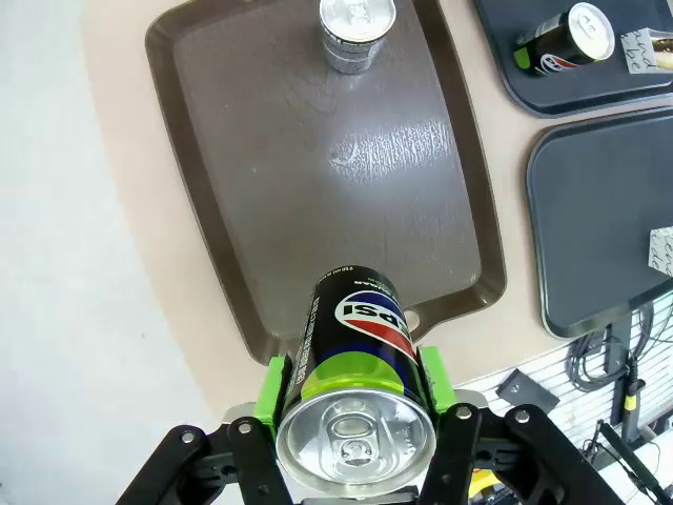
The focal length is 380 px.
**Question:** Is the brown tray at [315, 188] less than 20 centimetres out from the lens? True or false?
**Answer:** False.

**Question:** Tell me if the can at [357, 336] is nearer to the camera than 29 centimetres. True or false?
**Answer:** True.

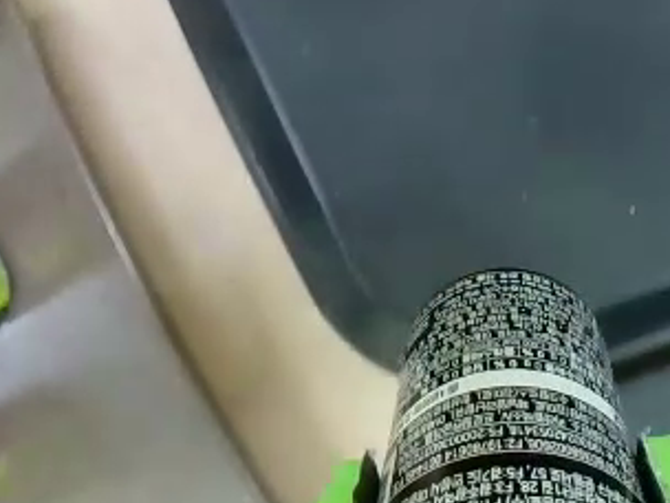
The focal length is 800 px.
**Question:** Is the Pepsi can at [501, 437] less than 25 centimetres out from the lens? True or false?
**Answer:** True.

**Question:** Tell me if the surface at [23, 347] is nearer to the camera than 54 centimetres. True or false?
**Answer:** True.

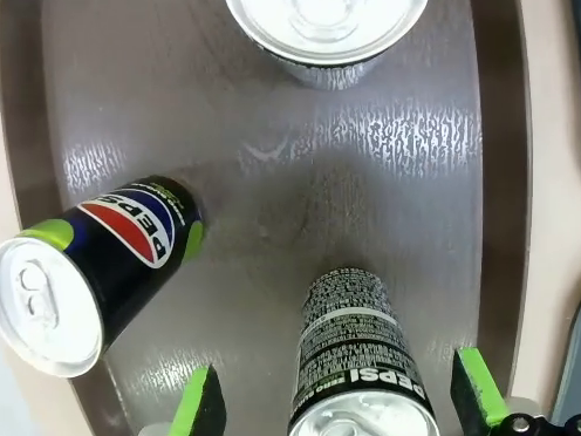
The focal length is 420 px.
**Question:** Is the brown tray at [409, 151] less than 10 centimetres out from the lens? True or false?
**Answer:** False.

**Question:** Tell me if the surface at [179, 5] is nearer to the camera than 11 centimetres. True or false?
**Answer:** False.

